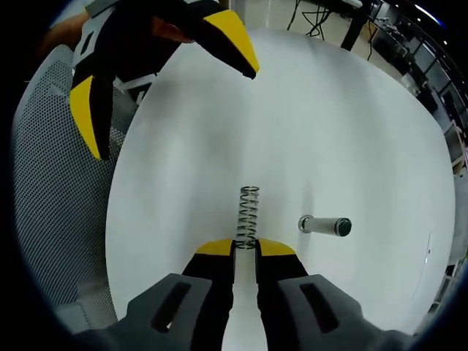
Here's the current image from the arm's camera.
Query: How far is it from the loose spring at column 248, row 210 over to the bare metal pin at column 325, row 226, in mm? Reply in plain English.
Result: The vector from the loose spring at column 248, row 210 to the bare metal pin at column 325, row 226 has a length of 61 millimeters.
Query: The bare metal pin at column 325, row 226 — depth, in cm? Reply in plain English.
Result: The range from the camera to the bare metal pin at column 325, row 226 is 8.5 centimeters.
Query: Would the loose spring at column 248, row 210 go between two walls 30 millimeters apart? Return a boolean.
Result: True
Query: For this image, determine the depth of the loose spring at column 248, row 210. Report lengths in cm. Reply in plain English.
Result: The range from the camera to the loose spring at column 248, row 210 is 12.2 centimeters.
